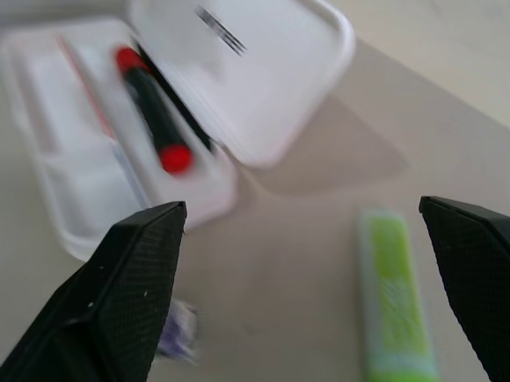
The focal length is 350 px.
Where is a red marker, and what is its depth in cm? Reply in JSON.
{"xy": [174, 154], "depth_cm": 18.7}
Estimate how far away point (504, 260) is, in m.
0.065
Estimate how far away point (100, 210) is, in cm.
16.8
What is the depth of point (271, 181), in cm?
19.3
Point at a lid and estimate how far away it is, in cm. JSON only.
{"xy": [251, 48], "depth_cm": 19.7}
